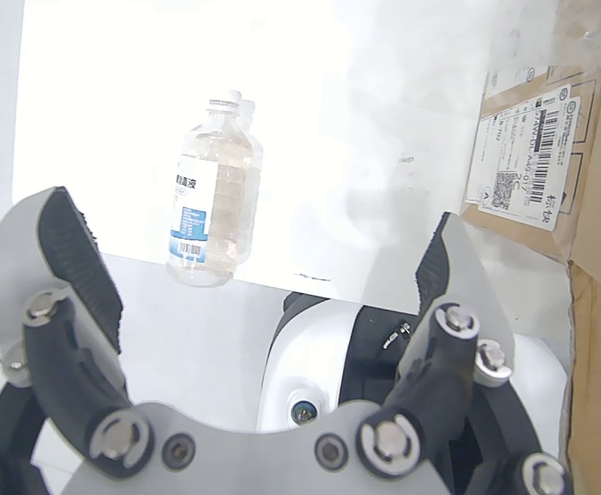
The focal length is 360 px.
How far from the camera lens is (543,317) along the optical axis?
37.2 centimetres

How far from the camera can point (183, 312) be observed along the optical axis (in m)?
1.029

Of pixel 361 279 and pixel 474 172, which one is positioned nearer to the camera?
pixel 474 172

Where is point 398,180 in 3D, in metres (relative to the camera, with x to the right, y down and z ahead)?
(0.093, -0.064, 0.350)

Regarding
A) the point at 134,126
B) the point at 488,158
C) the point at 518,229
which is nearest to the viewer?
the point at 518,229

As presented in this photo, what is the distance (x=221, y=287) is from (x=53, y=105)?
706mm

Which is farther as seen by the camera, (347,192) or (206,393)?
(206,393)

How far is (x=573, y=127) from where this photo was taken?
194mm

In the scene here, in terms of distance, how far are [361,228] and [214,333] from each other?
0.782 m

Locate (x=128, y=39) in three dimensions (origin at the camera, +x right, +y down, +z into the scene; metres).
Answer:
(-0.179, -0.216, 0.331)

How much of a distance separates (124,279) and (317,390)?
65.4 centimetres

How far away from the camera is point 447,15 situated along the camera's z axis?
12.27 inches

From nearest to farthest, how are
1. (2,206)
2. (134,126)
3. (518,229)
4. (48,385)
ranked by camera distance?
(48,385), (518,229), (134,126), (2,206)

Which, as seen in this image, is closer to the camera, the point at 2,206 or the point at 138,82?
the point at 138,82

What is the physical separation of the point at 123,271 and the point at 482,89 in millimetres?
1000

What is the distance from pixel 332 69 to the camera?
1.079 feet

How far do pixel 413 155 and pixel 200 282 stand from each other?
0.230 metres

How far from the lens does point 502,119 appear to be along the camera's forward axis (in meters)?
0.284

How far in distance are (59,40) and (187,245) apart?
0.277 metres

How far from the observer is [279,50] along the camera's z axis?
327 mm

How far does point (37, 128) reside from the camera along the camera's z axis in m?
0.359

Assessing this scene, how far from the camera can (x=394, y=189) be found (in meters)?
0.353

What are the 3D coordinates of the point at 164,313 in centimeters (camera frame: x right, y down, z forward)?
(-39.2, 19.3, 103.4)
